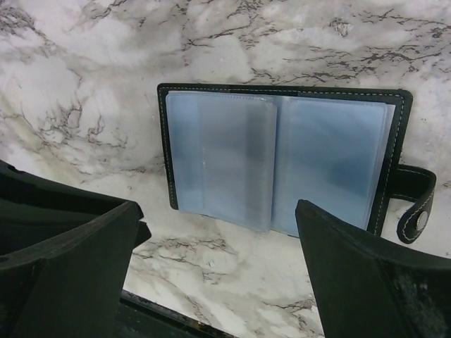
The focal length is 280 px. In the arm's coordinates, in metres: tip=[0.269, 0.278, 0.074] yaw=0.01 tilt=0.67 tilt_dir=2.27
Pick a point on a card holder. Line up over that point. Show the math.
Card holder: pixel (251, 151)
Going straight down, the gripper lands at: (249, 176)
Offset right in the image ~ 0.001 m
Offset up in the image ~ 0.018 m
Image right, in the arm's axes = (cos(yaw), sin(yaw)) = (cos(0.01), sin(0.01)) = (1.000, 0.010)
Image up, in the arm's axes = (-sin(yaw), cos(yaw)) = (-0.010, 1.000)
Move = offset right * image right + offset up * image up = 0.001 * (1.000, 0.010) + 0.018 * (-0.010, 1.000) = (0.001, 0.018) m
Goal = tip + move = (0.269, 0.278) + (0.001, 0.018) = (0.270, 0.296) m
Length of the move = sqrt(0.001**2 + 0.018**2) = 0.018 m
Lined up before moving (within 0.02 m)? 0.018 < 0.02, so yes
